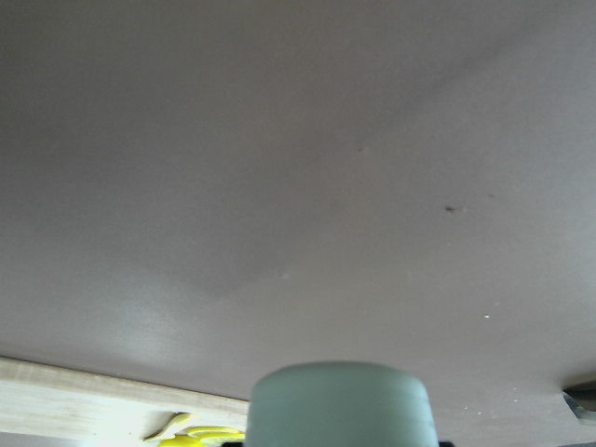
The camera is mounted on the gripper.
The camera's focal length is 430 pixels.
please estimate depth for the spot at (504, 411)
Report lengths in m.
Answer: 0.516 m.
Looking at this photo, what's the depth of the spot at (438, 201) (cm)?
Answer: 18.0 cm.
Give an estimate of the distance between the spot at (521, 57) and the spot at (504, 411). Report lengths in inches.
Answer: 20.2 in.
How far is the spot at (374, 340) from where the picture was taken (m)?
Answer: 0.314 m.
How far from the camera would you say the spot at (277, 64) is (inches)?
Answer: 4.9 in.
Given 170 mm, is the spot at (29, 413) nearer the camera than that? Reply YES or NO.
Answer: NO.
